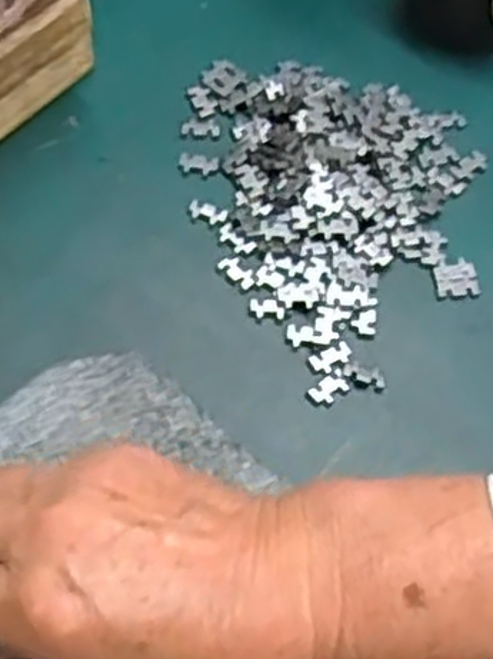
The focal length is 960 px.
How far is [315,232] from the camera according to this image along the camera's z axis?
16.62 inches

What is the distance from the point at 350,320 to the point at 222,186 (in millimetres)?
88

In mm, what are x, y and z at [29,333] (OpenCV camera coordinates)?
(-90, 2, 400)

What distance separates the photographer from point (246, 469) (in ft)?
1.179

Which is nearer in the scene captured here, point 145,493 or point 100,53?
point 145,493

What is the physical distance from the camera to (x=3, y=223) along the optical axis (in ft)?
1.398

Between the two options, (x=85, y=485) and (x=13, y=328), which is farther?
(x=13, y=328)

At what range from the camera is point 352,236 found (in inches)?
16.61

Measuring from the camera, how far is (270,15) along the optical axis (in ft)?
1.632

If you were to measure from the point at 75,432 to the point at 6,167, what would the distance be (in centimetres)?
14.1

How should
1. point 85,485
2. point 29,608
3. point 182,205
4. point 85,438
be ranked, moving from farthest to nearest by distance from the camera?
1. point 182,205
2. point 85,438
3. point 85,485
4. point 29,608

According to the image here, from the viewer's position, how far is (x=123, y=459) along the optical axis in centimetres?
29.5

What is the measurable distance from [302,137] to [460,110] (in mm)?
77

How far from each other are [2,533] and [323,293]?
180 mm

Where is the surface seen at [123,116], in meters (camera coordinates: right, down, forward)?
(-0.057, -0.097, 0.460)

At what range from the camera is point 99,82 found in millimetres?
471

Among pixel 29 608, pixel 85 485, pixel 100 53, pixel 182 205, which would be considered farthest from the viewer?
pixel 100 53

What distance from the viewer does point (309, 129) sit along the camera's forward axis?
0.445 metres

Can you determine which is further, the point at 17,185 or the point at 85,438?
the point at 17,185

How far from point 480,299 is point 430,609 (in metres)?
0.182

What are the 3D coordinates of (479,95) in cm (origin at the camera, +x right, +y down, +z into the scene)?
(10.7, -10.6, 46.3)

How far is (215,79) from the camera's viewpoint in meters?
0.471

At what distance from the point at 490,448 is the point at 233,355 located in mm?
109
